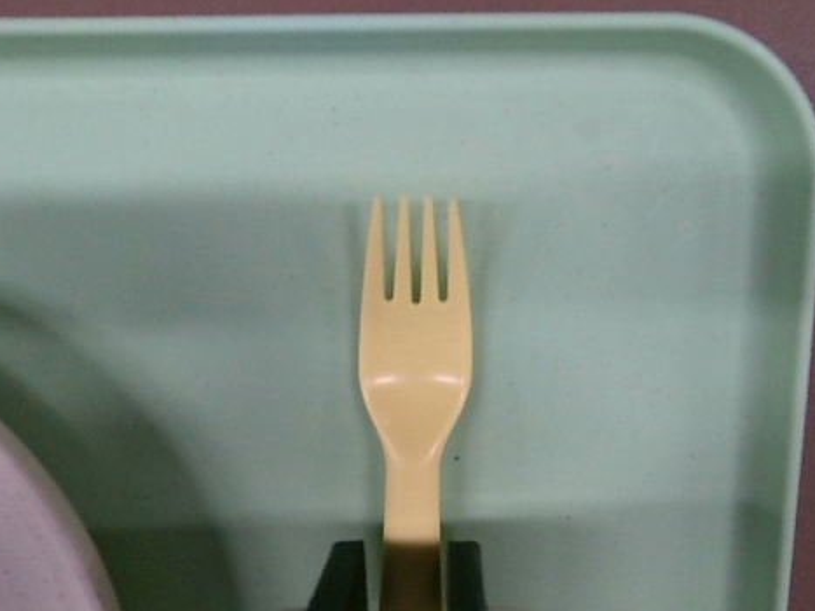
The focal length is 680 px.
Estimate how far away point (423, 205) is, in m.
0.15
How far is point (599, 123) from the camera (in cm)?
14.8
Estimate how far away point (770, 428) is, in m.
0.16
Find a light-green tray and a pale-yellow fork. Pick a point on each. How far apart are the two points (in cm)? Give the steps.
Light-green tray: pixel (620, 175), depth ≈ 14.9 cm
Pale-yellow fork: pixel (416, 351), depth ≈ 15.2 cm
Gap in the image plane ≈ 6.0 cm
Depth gap = 15.2 - 14.9 = 0.3 cm
Total distance = √(gap in the image plane² + depth gap²) = √(6.0² + 0.3²) = 6.0 cm
